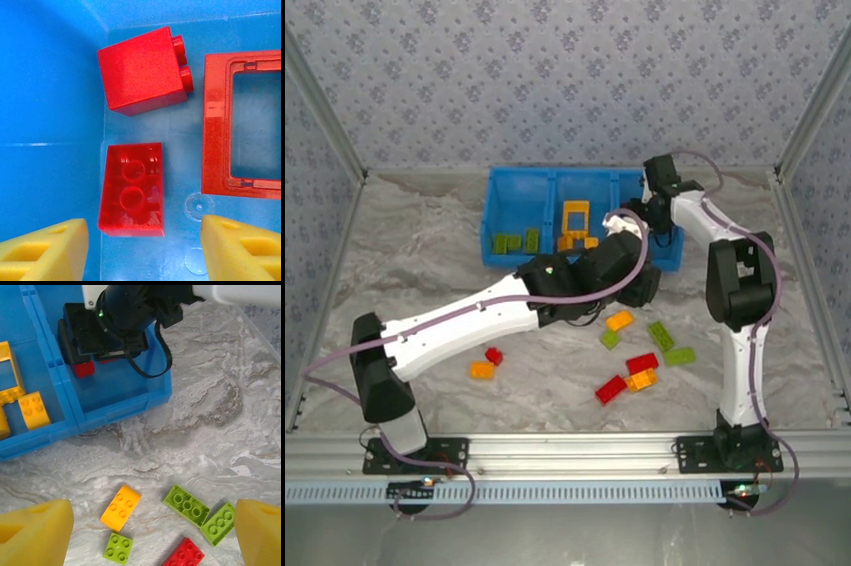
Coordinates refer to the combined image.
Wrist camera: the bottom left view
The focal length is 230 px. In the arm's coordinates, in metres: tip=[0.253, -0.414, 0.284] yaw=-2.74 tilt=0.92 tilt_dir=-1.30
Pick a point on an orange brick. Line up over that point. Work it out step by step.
Orange brick: at (120, 507)
Where the gripper would land: (122, 531)
Gap right in the picture ≈ -0.006 m
Gap up in the picture ≈ 0.030 m
Picture right, in the arm's axes = (cos(yaw), sin(yaw)) = (cos(-2.74), sin(-2.74)) = (-0.920, -0.391)
Picture up, in the arm's axes = (-sin(yaw), cos(yaw)) = (0.391, -0.920)
Move = gap right × picture right + gap up × picture up = -0.006 × (-0.920, -0.391) + 0.030 × (0.391, -0.920) = (0.017, -0.025) m
Target = tip + move = (0.253, -0.414) + (0.017, -0.025) = (0.270, -0.439) m
Length of the move = √(0.017² + (-0.025)²) = 0.030 m
Lined up before moving (within 0.02 m)? 0.030 ≥ 0.02, so no
